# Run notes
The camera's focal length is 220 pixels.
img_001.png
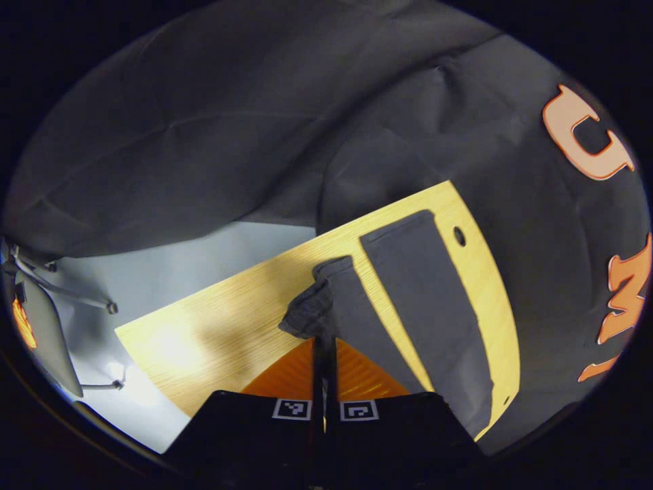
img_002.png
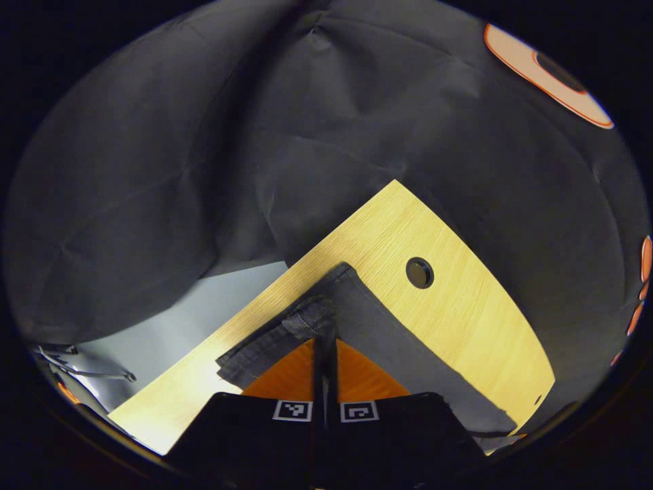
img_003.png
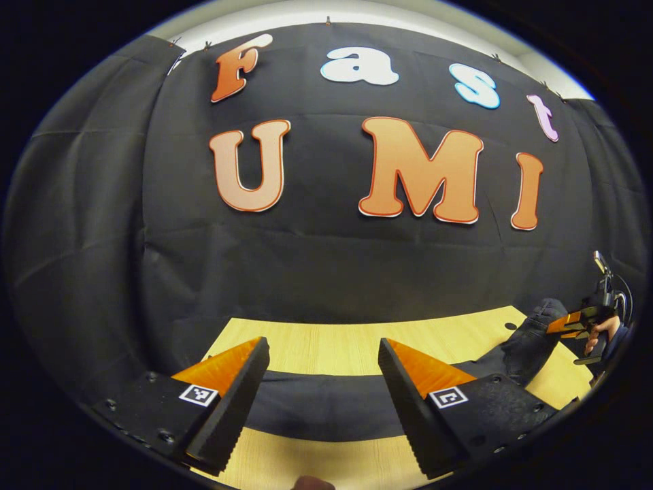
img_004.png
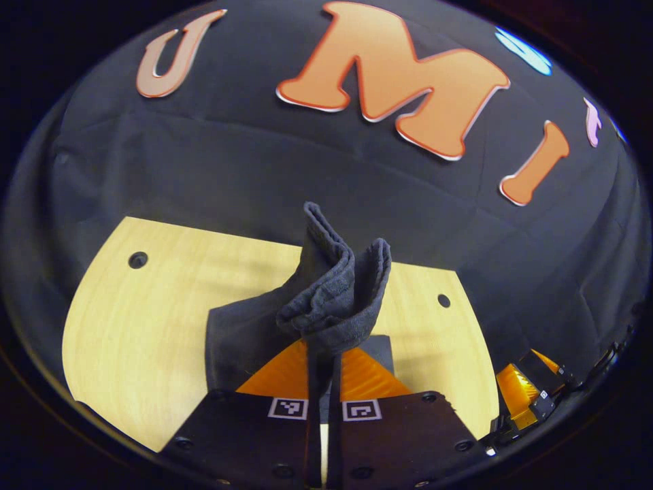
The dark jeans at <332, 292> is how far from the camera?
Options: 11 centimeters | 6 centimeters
11 centimeters
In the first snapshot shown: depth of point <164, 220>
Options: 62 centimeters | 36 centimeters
62 centimeters
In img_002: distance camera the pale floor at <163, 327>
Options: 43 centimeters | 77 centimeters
77 centimeters
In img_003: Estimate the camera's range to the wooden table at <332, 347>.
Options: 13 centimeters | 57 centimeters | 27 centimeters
57 centimeters
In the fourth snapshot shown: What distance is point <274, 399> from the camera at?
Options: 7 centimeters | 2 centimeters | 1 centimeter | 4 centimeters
7 centimeters
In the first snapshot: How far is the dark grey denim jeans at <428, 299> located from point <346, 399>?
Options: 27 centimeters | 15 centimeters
27 centimeters
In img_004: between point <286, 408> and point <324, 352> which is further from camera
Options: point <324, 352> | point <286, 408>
point <324, 352>
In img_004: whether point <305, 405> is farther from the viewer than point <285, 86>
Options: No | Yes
No
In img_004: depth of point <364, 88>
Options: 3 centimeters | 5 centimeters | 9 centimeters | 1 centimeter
9 centimeters
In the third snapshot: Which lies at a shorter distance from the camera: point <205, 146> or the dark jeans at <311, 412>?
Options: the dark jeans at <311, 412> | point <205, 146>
the dark jeans at <311, 412>
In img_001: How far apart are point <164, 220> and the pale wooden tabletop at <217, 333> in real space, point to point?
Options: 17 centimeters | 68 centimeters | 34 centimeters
68 centimeters
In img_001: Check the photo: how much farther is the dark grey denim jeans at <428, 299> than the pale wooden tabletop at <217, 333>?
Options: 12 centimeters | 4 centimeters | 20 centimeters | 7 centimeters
12 centimeters
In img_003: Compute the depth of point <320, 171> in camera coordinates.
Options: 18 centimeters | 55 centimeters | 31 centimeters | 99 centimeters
55 centimeters
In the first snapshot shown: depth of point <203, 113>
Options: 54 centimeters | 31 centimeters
31 centimeters
